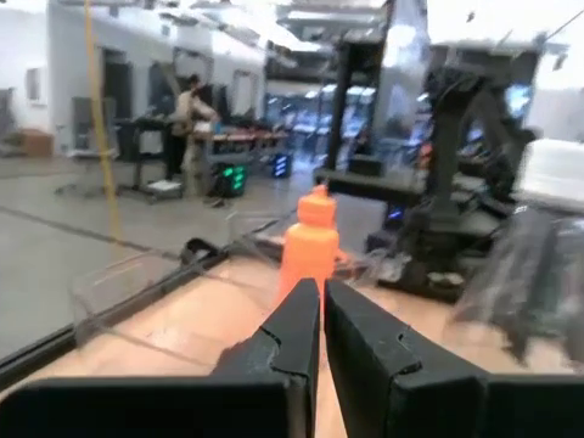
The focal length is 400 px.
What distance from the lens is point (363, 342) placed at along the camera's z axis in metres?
0.072

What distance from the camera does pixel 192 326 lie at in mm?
527

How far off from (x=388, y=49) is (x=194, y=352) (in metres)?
0.952

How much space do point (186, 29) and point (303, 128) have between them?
6.065 feet

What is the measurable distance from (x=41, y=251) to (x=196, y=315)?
277.9 centimetres

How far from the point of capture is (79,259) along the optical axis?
272.2 centimetres

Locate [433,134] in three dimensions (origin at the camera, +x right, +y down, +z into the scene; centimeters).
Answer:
(24.6, -14.7, 68.8)

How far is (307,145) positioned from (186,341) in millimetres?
4891

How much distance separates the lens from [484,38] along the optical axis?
423.1cm

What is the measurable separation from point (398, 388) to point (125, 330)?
20.11 inches

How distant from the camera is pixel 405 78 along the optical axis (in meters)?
1.364

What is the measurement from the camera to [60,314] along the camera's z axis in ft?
6.640

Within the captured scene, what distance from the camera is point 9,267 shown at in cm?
245.7

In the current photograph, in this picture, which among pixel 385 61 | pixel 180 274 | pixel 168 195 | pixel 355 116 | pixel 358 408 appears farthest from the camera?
pixel 168 195

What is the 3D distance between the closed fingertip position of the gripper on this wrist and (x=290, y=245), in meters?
0.436

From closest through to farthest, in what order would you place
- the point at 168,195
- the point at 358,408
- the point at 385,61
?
the point at 358,408
the point at 385,61
the point at 168,195

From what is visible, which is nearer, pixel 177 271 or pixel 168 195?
pixel 177 271

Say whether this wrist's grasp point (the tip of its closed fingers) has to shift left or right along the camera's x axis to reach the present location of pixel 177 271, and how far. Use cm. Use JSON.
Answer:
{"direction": "left", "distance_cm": 20.0}

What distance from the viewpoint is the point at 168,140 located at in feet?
15.675

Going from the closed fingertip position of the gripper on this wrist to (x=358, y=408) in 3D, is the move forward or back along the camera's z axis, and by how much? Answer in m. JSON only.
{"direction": "back", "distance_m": 0.033}

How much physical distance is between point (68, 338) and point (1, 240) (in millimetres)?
3069

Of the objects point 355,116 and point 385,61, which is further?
point 355,116

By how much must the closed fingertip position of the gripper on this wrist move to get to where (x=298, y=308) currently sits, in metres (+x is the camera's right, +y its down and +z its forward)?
(-0.007, -0.001, -0.025)

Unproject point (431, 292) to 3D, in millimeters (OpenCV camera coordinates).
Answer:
(253, 134, 718)

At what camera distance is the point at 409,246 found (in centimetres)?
74.1

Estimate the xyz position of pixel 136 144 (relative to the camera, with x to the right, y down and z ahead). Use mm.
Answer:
(-1874, -903, 4720)
